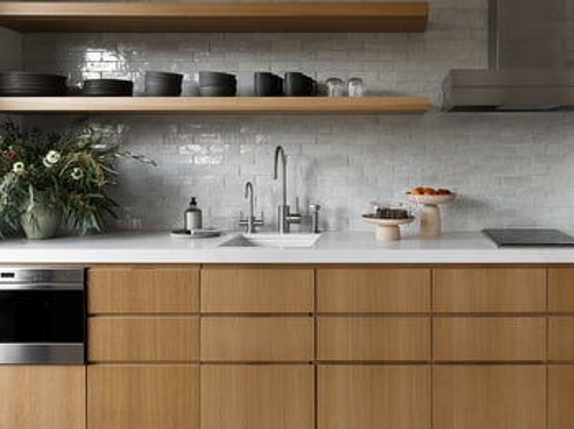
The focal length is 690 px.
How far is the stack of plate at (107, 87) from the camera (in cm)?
317.6
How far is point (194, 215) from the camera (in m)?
3.344
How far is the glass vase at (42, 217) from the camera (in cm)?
312.9
